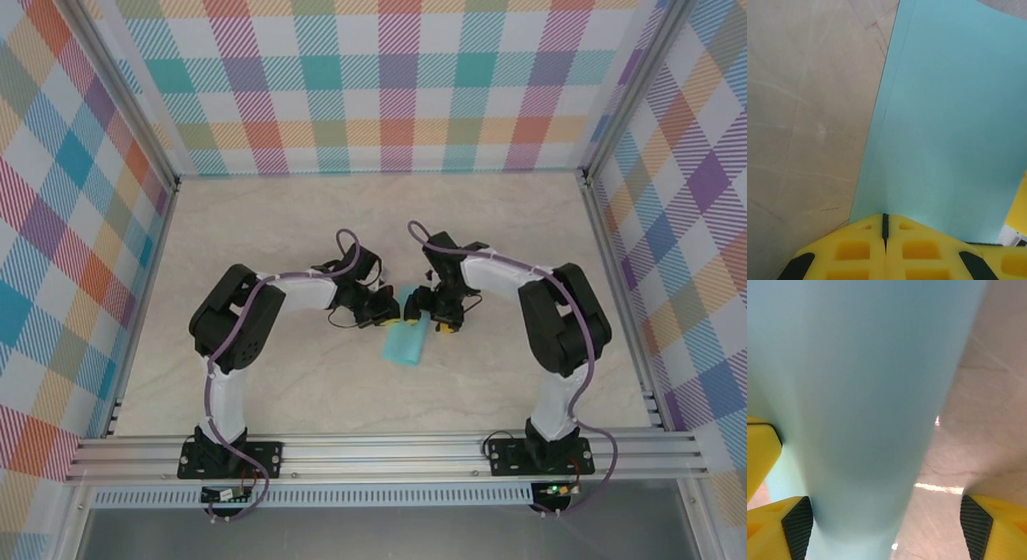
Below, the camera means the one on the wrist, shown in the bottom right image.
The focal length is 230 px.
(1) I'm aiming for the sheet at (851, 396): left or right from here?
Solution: left
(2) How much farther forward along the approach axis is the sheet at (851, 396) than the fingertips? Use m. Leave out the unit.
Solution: 0.009
